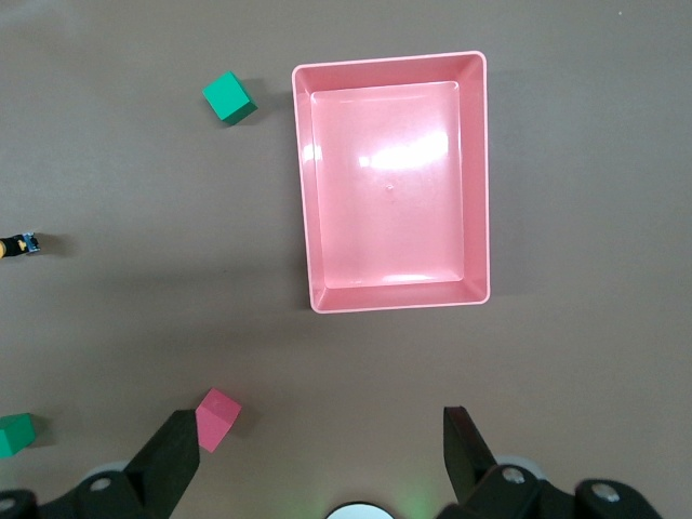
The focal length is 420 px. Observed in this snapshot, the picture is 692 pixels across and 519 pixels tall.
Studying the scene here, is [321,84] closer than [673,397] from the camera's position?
Yes

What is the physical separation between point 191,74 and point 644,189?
69.4 centimetres

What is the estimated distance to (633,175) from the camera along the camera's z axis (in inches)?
24.19

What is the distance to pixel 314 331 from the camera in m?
0.680

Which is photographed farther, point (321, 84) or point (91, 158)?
point (91, 158)

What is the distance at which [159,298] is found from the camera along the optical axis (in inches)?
26.79

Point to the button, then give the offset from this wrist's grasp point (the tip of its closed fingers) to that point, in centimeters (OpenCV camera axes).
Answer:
(15,247), offset (-50.0, -8.1, 47.2)

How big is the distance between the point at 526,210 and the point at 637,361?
0.311 m

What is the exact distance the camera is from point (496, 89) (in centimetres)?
60.0

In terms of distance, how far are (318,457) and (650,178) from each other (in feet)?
2.265

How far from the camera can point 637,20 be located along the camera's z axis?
1.889 ft

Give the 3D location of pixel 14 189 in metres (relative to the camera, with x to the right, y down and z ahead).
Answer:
(-0.529, -0.113, 0.656)

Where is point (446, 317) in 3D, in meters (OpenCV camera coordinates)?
(0.155, 0.089, 0.666)

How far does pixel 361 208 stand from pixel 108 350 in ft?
1.602

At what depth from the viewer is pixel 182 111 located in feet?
2.047

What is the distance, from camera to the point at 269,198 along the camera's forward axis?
64.3 centimetres

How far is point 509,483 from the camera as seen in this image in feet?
0.329

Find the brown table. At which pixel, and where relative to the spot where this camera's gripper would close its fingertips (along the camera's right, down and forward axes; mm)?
(583,195), offset (362, -159, 459)

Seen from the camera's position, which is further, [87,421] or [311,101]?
[87,421]
